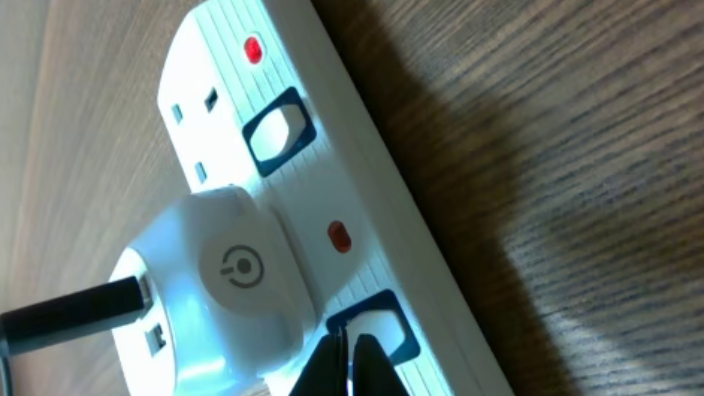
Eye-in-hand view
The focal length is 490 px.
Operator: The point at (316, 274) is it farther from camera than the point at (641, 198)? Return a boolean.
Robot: True
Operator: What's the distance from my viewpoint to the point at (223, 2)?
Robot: About 13.1 cm
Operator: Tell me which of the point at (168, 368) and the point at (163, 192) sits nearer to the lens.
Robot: The point at (168, 368)
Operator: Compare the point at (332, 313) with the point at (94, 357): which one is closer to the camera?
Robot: The point at (332, 313)
